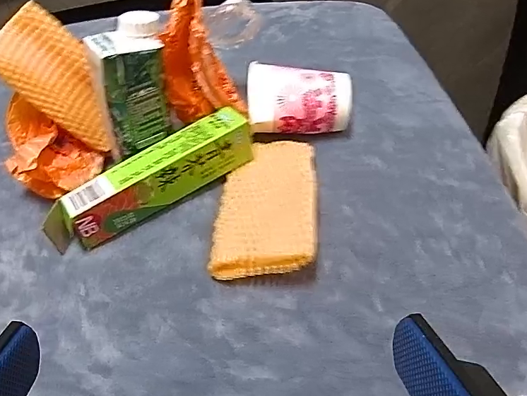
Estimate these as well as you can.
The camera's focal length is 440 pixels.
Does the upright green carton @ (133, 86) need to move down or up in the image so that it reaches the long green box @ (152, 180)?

Down

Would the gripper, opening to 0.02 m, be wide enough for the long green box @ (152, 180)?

No

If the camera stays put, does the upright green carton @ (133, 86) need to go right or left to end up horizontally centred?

Right

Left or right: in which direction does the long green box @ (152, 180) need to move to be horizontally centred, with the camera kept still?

Right

